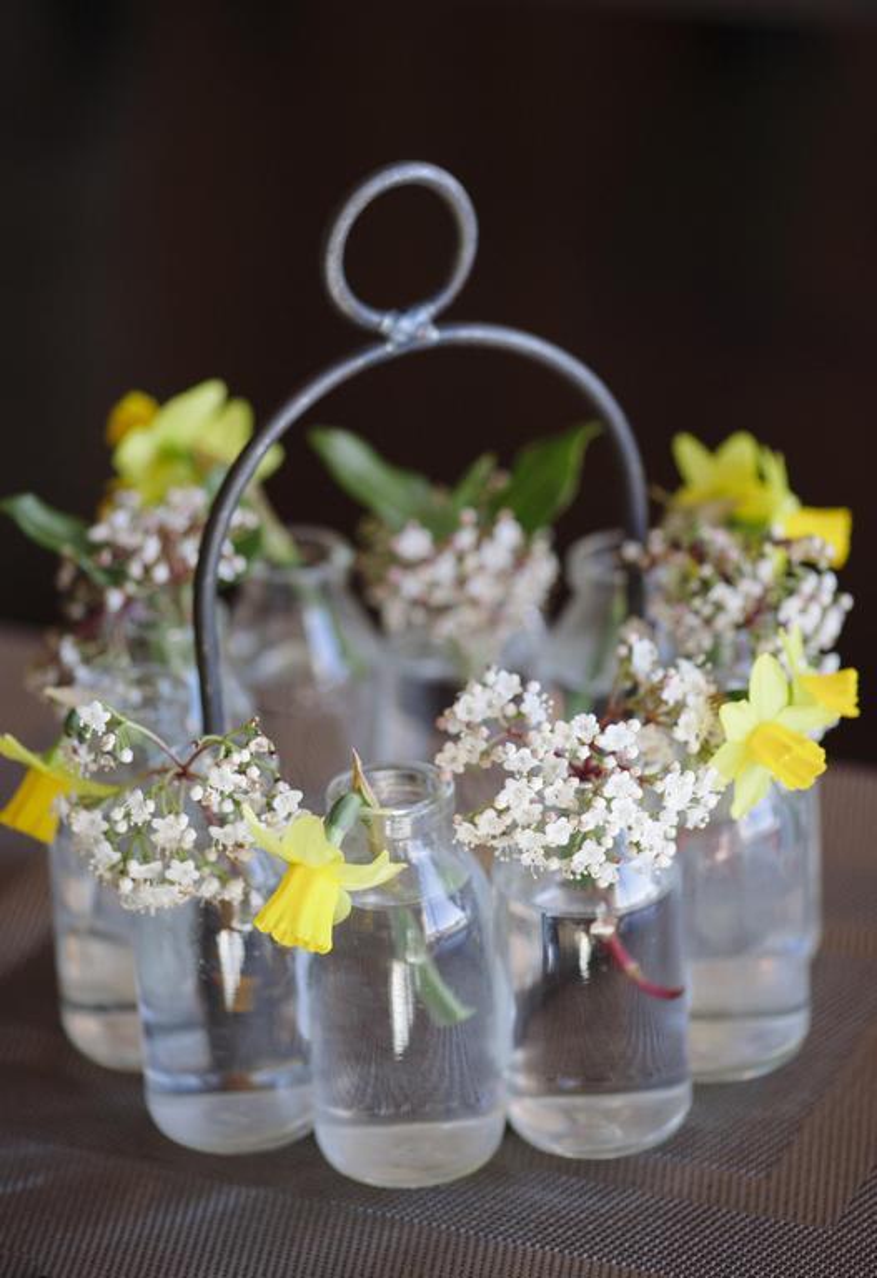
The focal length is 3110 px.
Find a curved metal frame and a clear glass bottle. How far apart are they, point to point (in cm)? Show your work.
Curved metal frame: pixel (380, 353), depth ≈ 84.8 cm
Clear glass bottle: pixel (411, 1002), depth ≈ 80.4 cm
Gap across the image ≈ 17.2 cm
Depth gap = 84.8 - 80.4 = 4.4 cm
Straight-line distance = √(gap across the image² + depth gap²) = √(17.2² + 4.4²) = 17.8 cm
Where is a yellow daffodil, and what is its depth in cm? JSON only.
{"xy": [185, 441], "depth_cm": 97.0}
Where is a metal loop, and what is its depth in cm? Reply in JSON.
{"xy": [420, 310], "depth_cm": 85.4}
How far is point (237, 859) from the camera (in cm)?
79.4
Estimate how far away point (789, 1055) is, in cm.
88.1
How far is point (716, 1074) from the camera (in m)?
0.874
